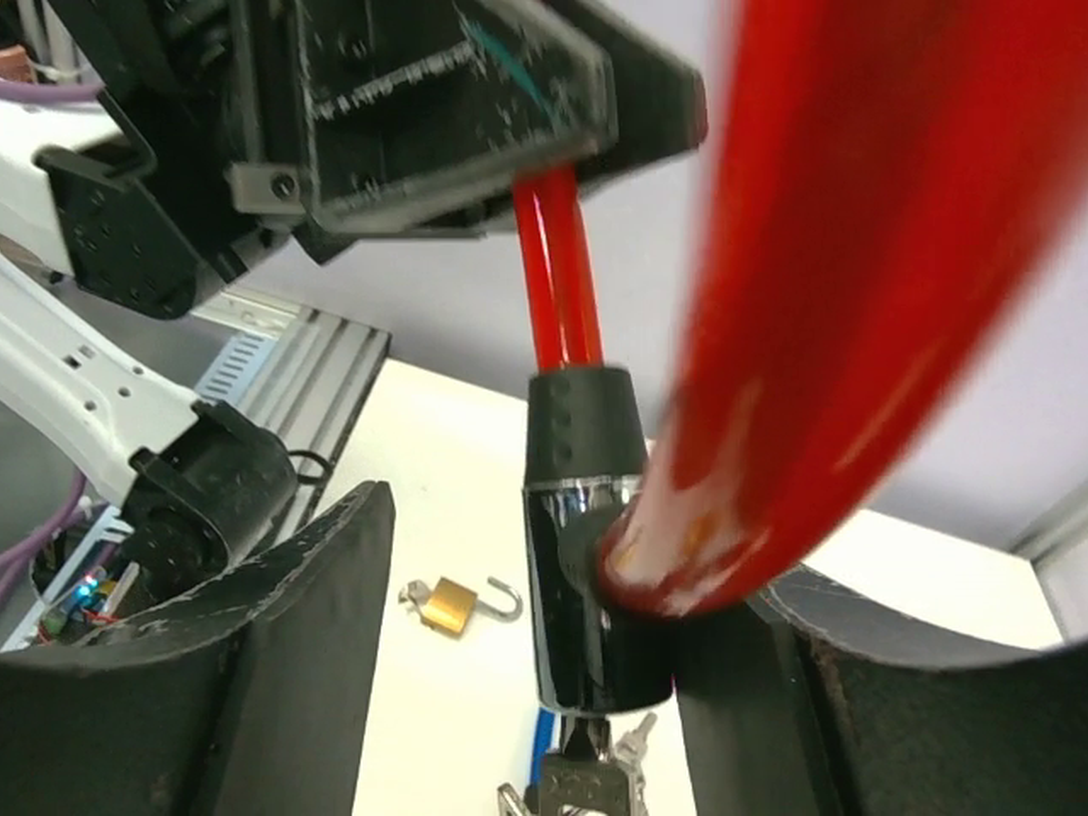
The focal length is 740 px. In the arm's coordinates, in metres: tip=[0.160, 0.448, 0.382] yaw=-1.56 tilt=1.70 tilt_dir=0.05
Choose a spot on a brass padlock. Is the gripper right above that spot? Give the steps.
Brass padlock: at (446, 604)
Spot straight below the gripper: (522, 493)
Error right in the image ≈ 0.047 m, ignoring height (the point only appears left of the landing spot because of the viewpoint)
Error up in the image ≈ 0.195 m, ignoring height (the point only appears below the landing spot because of the viewpoint)
Image right, in the arm's axes = (cos(yaw), sin(yaw)) = (cos(-1.56), sin(-1.56)) = (0.011, -1.000)
Image up, in the arm's axes = (-sin(yaw), cos(yaw)) = (1.000, 0.011)
Move = error right * image right + error up * image up = 0.047 * (0.011, -1.000) + 0.195 * (1.000, 0.011) = (0.196, -0.045) m
Target = tip + move = (0.160, 0.448) + (0.196, -0.045) = (0.356, 0.403) m
Distance to move = sqrt(0.196^2 + (-0.045)^2) = 0.201 m
Lined up (within 0.02 m)? 0.201 >= 0.02, so no
